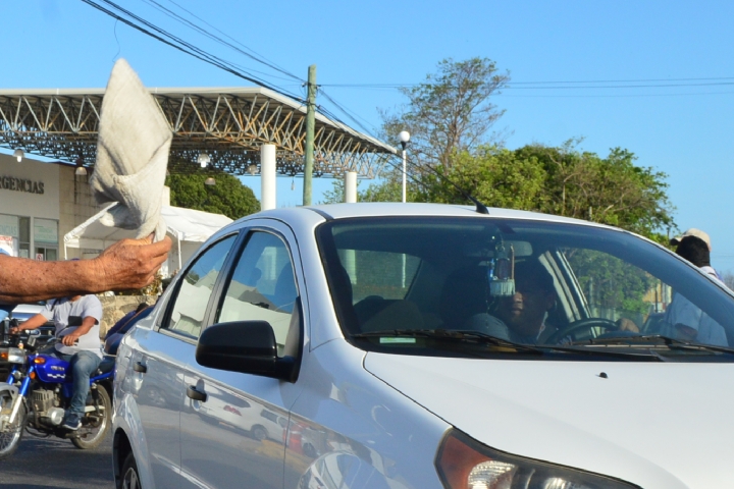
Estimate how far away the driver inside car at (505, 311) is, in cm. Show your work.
Opposite edges: (539, 261), (480, 332)
True size ~ 28.9 cm
Size in the image = sqrt((539 - 480)**2 + (332 - 261)**2) = 92 px
Focal length ~ 1270 px
Depth = focal length * true size / size in the image = 1270 * 28.9 / 92 = 398.9 cm
